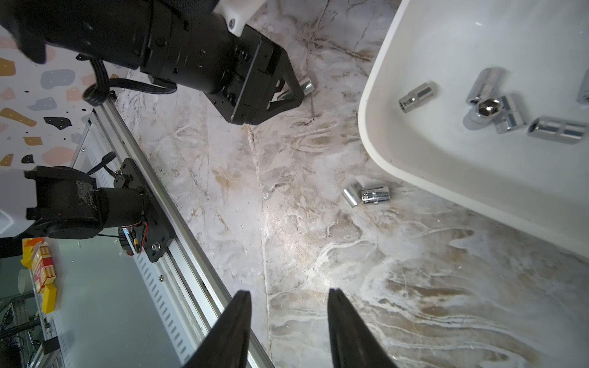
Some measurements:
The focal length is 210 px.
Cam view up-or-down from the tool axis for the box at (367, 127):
Up.
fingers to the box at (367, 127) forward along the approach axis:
0.101 m.
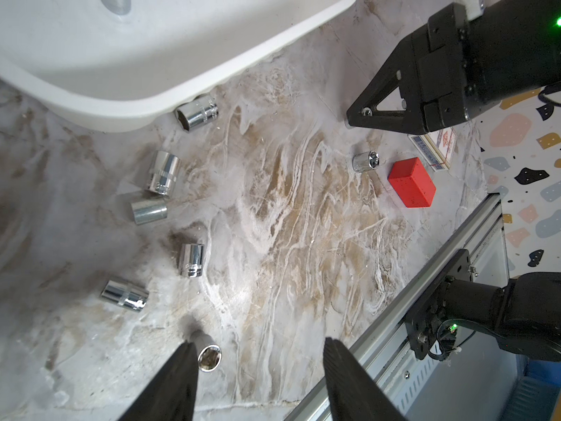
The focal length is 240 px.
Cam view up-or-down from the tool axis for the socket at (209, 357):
Down.
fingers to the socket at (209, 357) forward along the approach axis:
0.037 m.
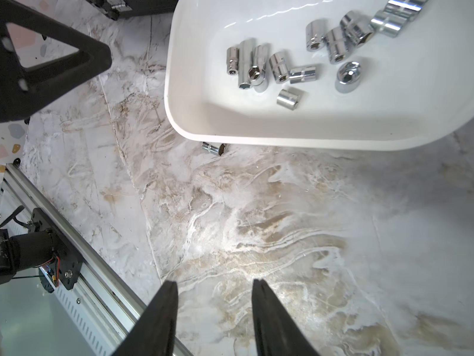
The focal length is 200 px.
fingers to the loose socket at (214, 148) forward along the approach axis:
0.175 m.
